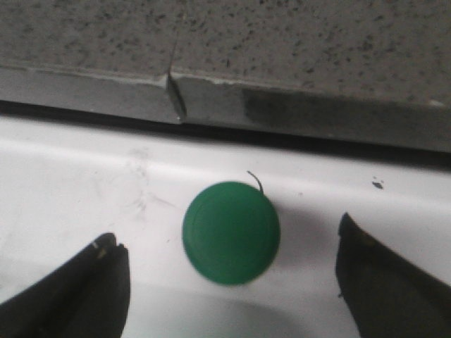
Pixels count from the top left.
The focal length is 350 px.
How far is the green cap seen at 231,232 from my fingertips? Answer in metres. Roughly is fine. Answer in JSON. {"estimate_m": 0.02}
